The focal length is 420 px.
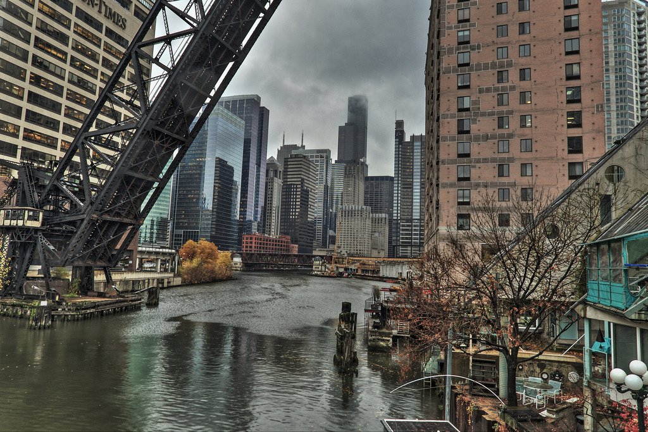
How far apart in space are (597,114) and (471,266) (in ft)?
103

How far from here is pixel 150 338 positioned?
111 feet

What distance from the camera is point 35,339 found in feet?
101

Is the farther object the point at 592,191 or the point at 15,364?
the point at 15,364

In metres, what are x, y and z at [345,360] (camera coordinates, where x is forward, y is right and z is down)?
(26.70, 1.36, 9.30)

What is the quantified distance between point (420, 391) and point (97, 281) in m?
49.4

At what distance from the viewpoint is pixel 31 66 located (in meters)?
64.6

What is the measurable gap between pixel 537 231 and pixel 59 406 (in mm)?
22781

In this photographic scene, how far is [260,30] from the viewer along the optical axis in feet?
122

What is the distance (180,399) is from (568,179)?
122 ft

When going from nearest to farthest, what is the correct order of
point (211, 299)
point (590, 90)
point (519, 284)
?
point (519, 284), point (590, 90), point (211, 299)

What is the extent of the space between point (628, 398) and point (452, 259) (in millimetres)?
17136

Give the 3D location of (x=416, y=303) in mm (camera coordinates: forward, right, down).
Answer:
(23094, 5147, 4849)

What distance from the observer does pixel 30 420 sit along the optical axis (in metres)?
16.7

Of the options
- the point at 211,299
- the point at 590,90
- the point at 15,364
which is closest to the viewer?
the point at 15,364

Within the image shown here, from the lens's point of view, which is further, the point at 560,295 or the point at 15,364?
the point at 15,364

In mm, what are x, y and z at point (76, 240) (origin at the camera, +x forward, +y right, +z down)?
(39531, -23547, 2286)

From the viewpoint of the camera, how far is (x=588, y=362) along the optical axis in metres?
12.6

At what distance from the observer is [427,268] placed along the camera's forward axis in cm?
3434

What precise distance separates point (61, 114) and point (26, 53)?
1032 centimetres

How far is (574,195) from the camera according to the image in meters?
18.2

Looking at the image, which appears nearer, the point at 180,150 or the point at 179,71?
the point at 179,71

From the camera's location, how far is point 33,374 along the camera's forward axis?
2262cm
